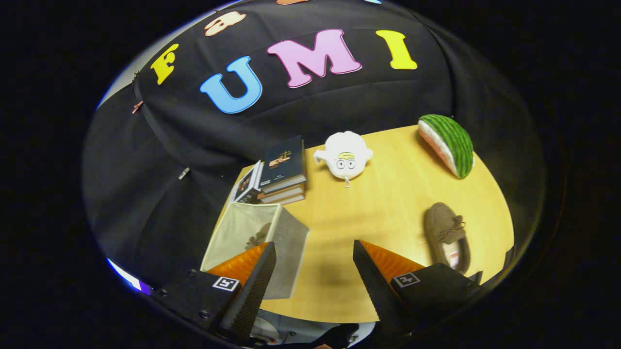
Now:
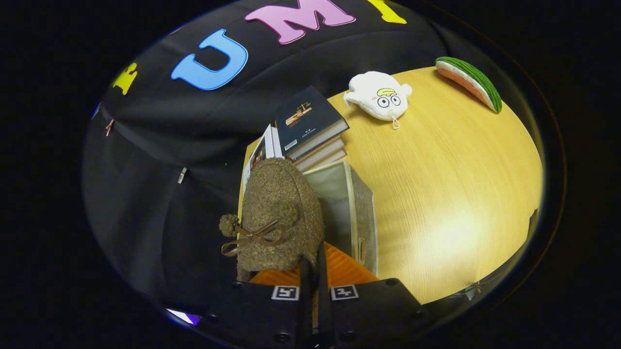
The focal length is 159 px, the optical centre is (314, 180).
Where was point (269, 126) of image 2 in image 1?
[259, 161]
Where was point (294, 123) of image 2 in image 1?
[274, 166]
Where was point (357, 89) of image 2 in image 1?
[327, 148]
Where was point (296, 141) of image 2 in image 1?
[269, 181]
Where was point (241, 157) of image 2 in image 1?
[235, 175]
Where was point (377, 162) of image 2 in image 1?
[321, 209]
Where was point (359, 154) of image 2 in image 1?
[313, 200]
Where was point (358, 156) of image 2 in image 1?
[312, 202]
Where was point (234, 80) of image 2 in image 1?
[246, 111]
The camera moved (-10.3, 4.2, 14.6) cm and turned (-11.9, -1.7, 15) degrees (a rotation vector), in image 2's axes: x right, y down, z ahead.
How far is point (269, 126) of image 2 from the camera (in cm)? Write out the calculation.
Match in image 1: (259, 161)
Lens distortion: too large to triangulate
Depth by eye: about 46.8 cm
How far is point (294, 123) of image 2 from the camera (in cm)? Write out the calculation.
Match in image 1: (274, 166)
Lens distortion: too large to triangulate
Depth by eye: about 39.3 cm
